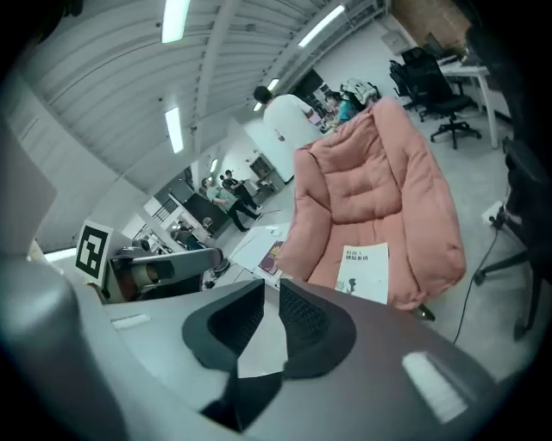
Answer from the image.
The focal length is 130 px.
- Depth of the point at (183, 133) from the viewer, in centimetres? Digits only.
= 240
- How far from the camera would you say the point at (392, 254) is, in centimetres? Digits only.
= 36
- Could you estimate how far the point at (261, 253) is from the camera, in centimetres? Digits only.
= 104
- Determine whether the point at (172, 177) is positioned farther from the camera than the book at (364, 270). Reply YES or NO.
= YES
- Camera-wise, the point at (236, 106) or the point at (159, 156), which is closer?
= point at (159, 156)
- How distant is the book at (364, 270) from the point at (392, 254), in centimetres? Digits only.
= 11
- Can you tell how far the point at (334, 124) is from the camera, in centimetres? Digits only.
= 144
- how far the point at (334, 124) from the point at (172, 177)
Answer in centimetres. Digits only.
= 426
